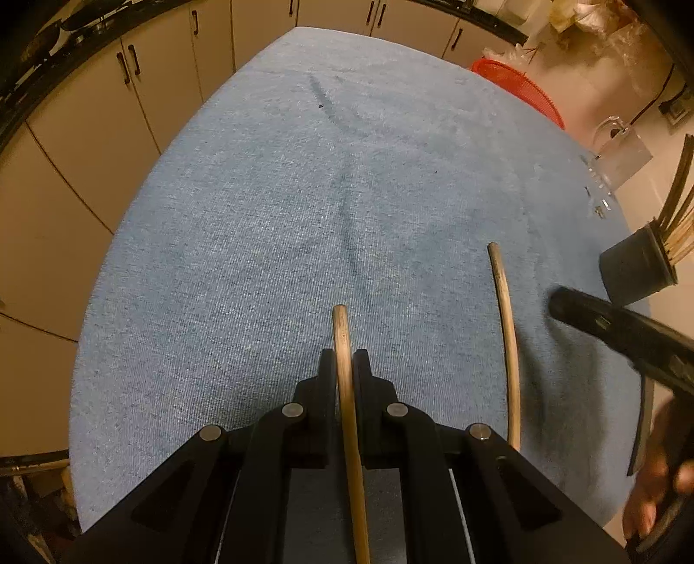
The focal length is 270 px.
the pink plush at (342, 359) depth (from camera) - Not in view
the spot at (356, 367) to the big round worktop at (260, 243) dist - 8 centimeters
